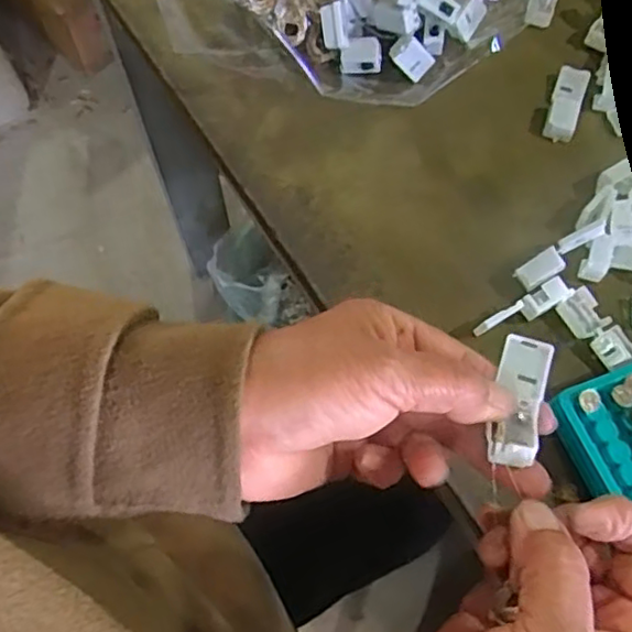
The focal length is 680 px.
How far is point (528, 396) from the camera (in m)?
0.263
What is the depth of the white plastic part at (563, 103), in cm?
43.3
